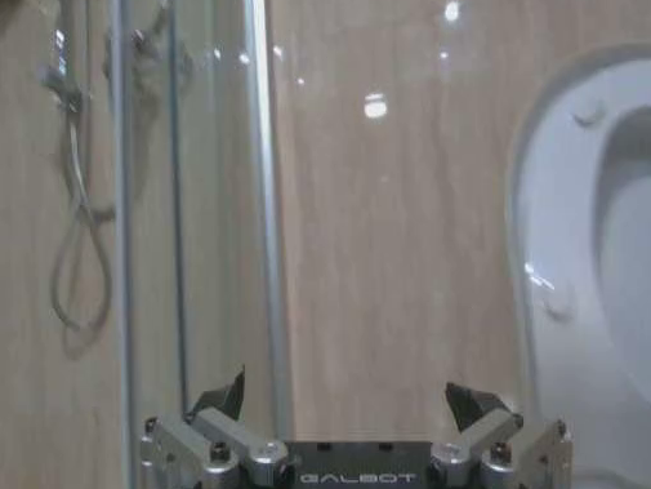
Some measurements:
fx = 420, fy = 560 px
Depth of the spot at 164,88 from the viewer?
56 centimeters
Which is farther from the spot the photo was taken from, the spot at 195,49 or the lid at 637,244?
the spot at 195,49
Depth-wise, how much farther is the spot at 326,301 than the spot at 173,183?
34 centimeters
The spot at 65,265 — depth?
99 centimeters
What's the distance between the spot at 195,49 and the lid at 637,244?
67 centimeters
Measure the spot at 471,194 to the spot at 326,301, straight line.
34 centimeters
